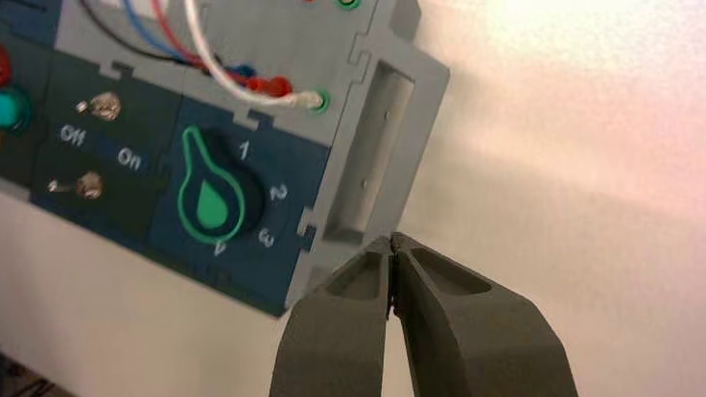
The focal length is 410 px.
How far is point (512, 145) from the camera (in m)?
0.283
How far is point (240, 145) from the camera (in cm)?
23.8
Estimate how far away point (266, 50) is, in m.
0.228
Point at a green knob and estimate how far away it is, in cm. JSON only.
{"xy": [7, 106], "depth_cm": 26.7}
